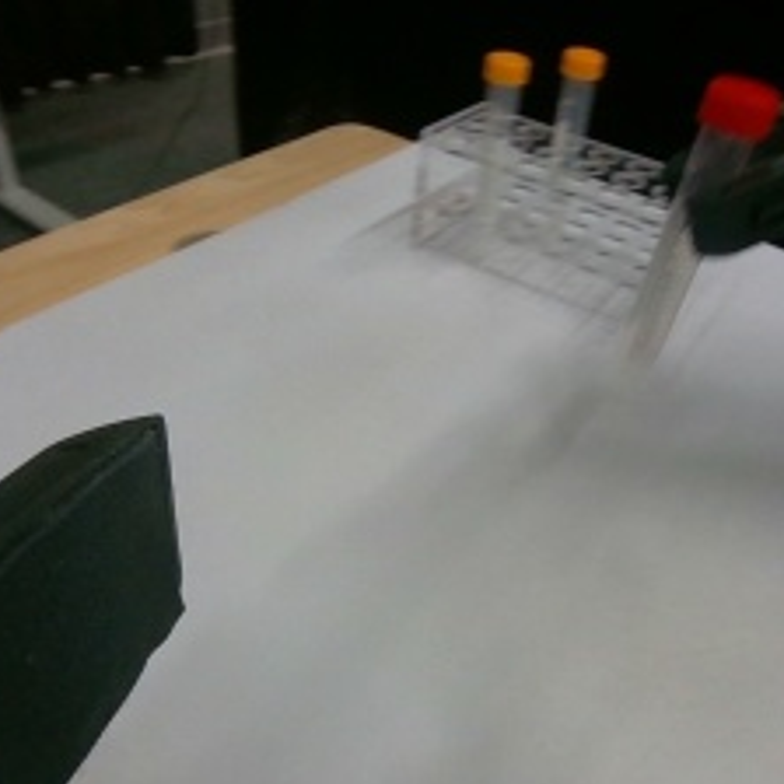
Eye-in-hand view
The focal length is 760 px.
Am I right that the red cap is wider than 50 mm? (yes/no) No
